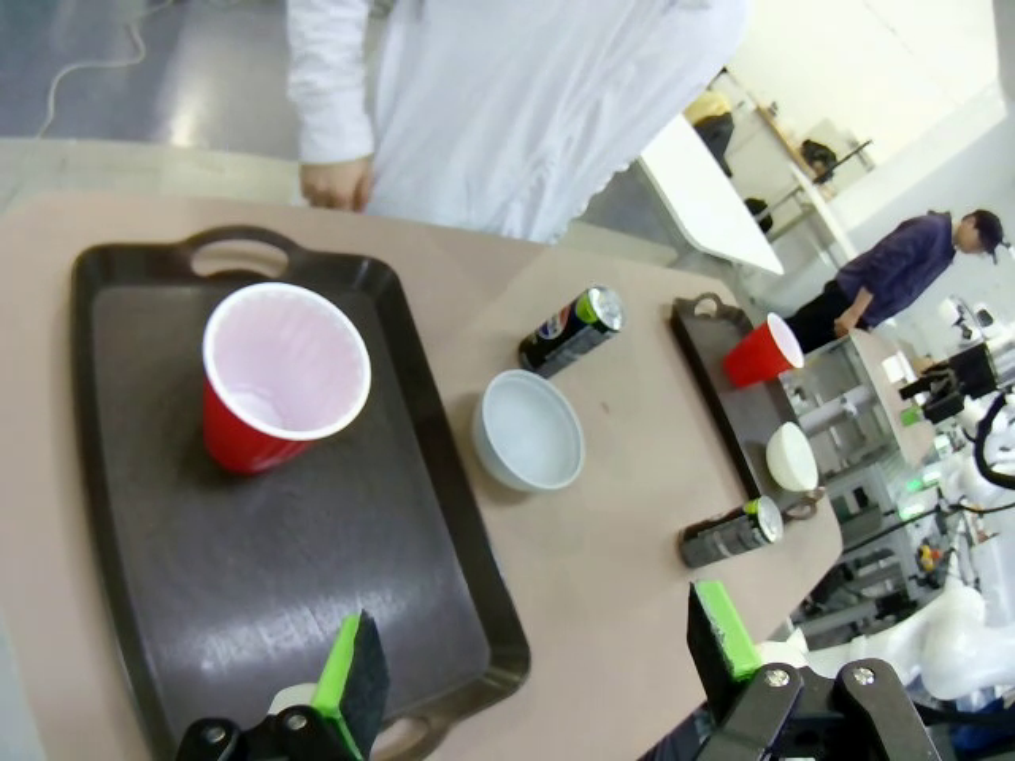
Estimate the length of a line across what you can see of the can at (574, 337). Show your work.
Actual size ≈ 4.8 cm
Opposite edges: (557, 312), (585, 353)
Size in pixels = sqrt((585 - 557)^2 + (353 - 312)^2) = 50 px
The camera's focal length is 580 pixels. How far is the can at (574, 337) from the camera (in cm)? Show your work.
Depth = focal length * actual size / size in pixels = 580 * 4.8 / 50 = 55.7 cm
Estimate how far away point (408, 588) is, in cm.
40.6
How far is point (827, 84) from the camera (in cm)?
339.4
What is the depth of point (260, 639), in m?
0.321
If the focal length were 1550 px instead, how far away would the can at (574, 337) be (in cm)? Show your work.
Depth = focal length * actual size / size in pixels = 1550 * 4.8 / 50 = 148.8 cm
